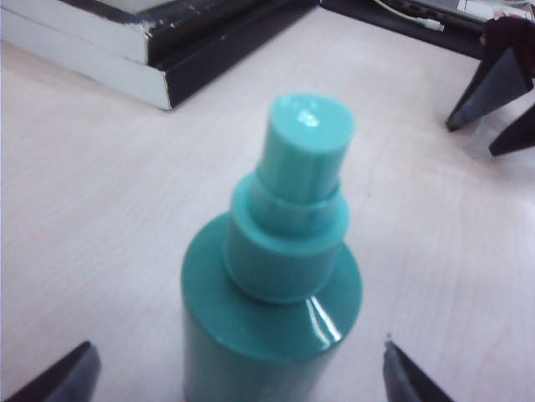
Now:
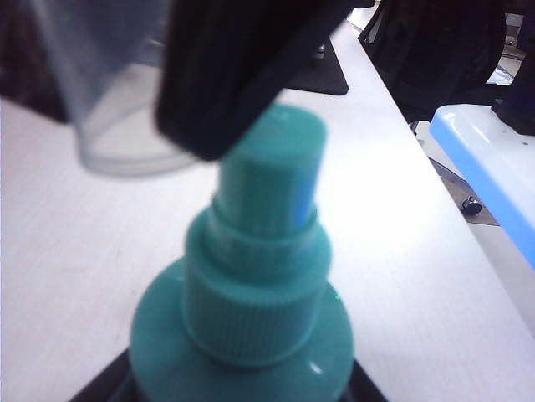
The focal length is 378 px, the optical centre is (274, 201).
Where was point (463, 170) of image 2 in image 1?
out of view
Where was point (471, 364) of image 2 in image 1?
out of view
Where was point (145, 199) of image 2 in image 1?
[381, 107]
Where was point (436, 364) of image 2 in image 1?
out of view
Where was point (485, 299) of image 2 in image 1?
out of view
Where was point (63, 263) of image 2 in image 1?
hidden
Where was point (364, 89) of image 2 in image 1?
out of view
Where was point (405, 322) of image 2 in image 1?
out of view
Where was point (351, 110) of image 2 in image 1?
out of view
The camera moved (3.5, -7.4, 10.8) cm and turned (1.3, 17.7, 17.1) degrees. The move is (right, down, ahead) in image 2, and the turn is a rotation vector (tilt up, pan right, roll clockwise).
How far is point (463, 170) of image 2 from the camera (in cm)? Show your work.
In image 1: out of view, so can't triangulate
Depth: about 28.3 cm
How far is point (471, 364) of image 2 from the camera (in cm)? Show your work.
In image 1: out of view, so can't triangulate
Depth: about 15.4 cm
